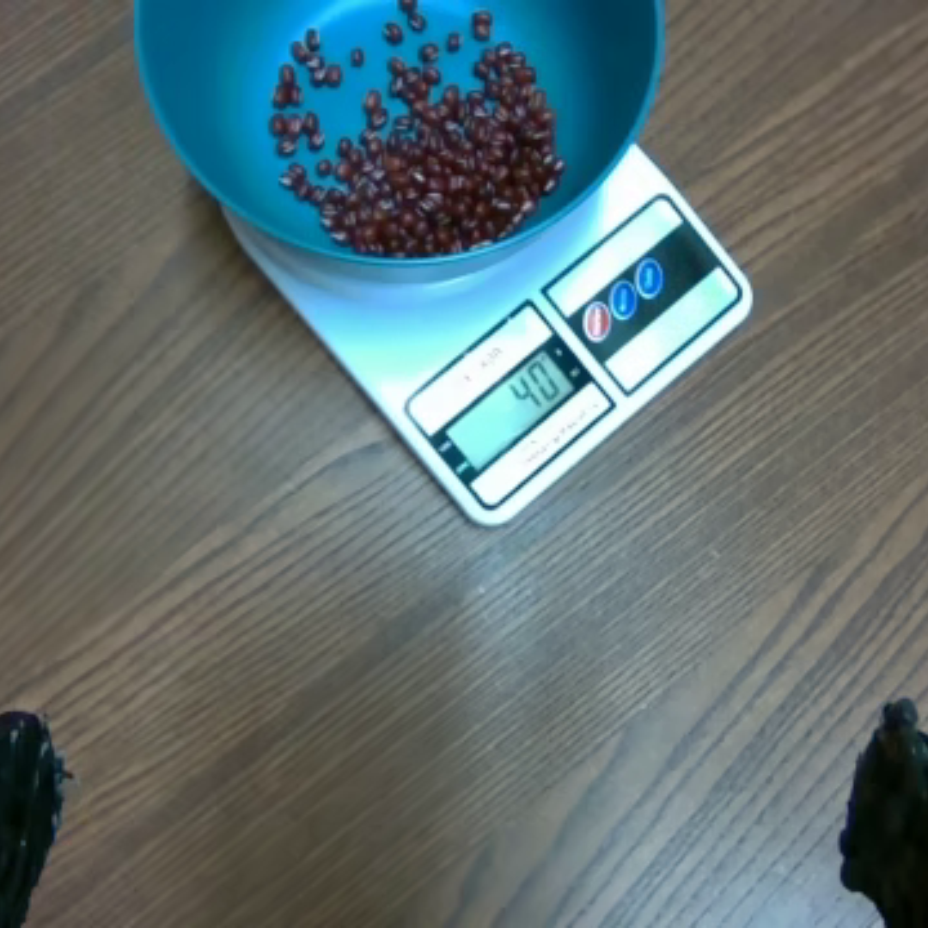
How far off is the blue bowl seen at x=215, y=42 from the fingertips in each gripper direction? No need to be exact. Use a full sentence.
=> The fingertips need to go 90 mm left, 77 mm up and 262 mm forward.
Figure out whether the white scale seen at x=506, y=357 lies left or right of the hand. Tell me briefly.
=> Right, as far as I can tell.
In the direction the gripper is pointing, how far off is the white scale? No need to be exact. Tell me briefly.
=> It's 250 mm.
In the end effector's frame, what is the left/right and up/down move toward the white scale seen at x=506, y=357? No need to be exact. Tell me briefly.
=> Move the gripper 15 mm right and 36 mm down.
